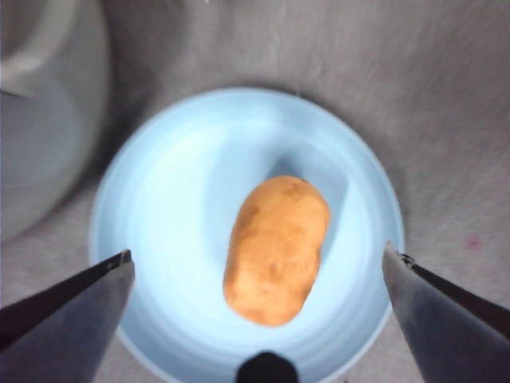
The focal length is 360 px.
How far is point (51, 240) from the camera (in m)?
0.263
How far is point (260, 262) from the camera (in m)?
0.200
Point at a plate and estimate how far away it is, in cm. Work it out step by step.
Position in the image: (176, 185)
Opposite edges: (91, 236), (402, 234)
Span in the image = sqrt((402 - 91)**2 + (236 - 234)**2) = 311 px
Physical span ~ 20.1 cm
Distance from the camera = focal length * physical span / span in the image = 360 * 20.1 / 311 = 23.3 cm
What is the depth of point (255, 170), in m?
0.251
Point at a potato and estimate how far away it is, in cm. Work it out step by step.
Position in the image: (279, 233)
Opposite edges: (259, 323), (291, 177)
Span in the image = sqrt((291 - 259)**2 + (323 - 177)**2) = 149 px
Physical span ~ 8.9 cm
Distance from the camera = focal length * physical span / span in the image = 360 * 8.9 / 149 = 21.5 cm
